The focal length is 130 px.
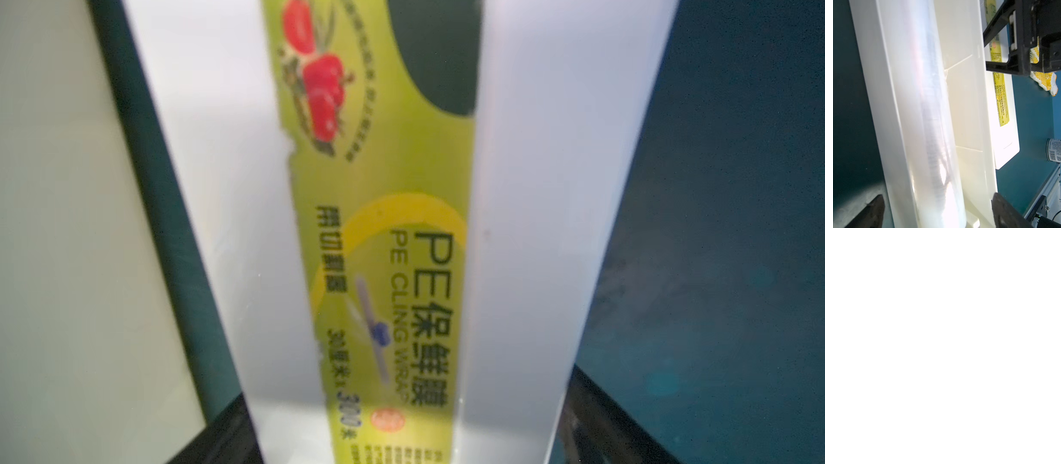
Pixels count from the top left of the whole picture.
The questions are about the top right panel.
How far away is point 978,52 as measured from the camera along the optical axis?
0.399 ft

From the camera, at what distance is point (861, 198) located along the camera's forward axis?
0.106m

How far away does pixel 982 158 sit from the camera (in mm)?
135

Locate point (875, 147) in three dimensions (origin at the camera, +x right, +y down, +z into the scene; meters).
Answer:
(-0.067, 0.029, 0.115)

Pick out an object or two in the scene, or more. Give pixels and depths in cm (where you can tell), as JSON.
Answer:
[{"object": "yellow-white glove", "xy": [1044, 80], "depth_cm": 39.1}, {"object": "open cream dispenser", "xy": [876, 79]}, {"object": "plastic wrap roll", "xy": [932, 118]}]

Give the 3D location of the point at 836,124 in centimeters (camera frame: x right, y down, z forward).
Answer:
(-9.0, 0.8, 9.7)

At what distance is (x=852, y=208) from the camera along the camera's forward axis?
0.332ft

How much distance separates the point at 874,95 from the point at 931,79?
52mm

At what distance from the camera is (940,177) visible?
9.9 centimetres

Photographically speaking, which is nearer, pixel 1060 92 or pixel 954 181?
pixel 954 181

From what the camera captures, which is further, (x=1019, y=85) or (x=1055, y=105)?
(x=1055, y=105)

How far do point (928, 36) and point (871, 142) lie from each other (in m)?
0.097

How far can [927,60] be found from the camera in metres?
0.089

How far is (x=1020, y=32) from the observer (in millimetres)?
126

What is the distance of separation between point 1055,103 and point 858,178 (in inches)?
24.30

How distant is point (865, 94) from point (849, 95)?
1.2 cm

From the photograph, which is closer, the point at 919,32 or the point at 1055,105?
the point at 919,32

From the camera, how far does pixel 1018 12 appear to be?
0.126m
